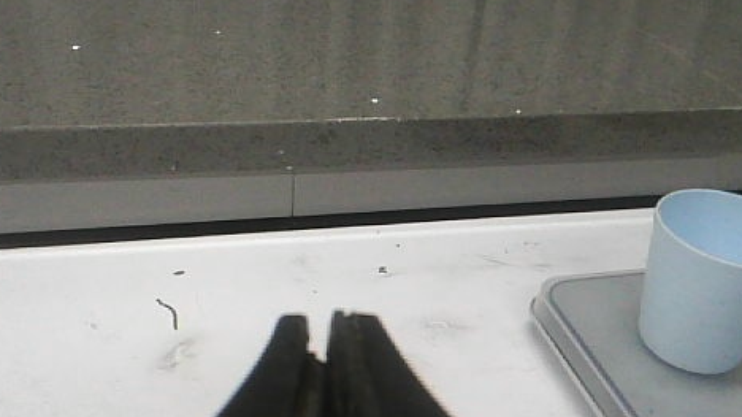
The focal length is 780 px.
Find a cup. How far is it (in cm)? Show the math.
Position in the image: (717, 316)
Edge pixels: (709, 373), (737, 196)
Size in the image = √((737 − 709)² + (373 − 196)²) = 179 px
Real size ≈ 9.9 cm
Distance = focal length × real size / size in the image = 780 × 9.9 / 179 = 43.1 cm
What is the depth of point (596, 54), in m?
0.712
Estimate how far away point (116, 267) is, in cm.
55.1
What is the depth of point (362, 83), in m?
0.626
